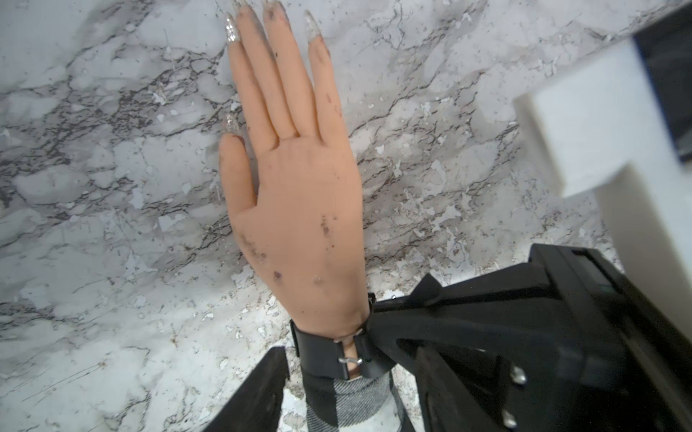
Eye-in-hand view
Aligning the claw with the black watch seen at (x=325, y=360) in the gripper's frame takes 0.01 m left and 0.03 m down.
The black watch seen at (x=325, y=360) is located 0.04 m from the end effector's fingertips.
